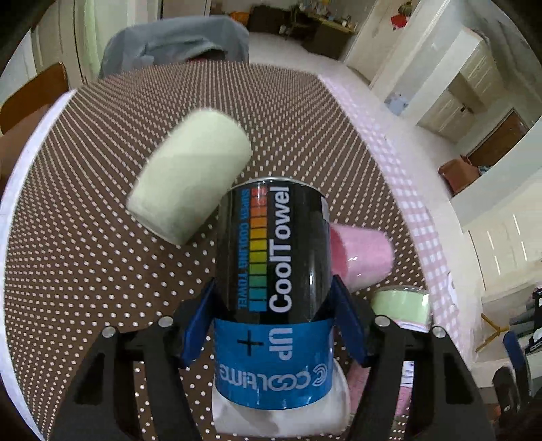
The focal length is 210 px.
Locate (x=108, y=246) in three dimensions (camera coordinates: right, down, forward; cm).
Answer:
(-15.8, 1.7, 15.3)

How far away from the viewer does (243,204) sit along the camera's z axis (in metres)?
0.096

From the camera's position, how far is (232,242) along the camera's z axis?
0.093m

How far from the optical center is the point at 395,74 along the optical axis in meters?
1.928

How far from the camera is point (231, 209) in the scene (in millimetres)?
100

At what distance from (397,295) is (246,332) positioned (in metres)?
0.136

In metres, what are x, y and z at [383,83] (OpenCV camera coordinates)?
(1.612, -2.122, 2.191)

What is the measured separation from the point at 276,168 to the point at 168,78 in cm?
29.8

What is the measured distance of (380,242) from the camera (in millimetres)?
163

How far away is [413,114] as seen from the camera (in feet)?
7.799

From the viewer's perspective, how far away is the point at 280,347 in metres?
0.073

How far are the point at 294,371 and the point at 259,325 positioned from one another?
25mm

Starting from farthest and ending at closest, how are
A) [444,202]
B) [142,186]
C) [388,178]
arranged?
[444,202] > [388,178] > [142,186]

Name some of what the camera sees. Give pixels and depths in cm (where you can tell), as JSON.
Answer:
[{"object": "pink cup", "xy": [362, 258], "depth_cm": 15.2}, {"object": "white cup", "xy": [281, 414]}, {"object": "pale green cup", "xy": [189, 176], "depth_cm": 14.2}]

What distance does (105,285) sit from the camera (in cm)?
13.8

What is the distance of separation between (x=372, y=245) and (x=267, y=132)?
199 millimetres

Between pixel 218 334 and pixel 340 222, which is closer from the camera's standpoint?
pixel 218 334

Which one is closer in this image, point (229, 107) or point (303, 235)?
point (303, 235)
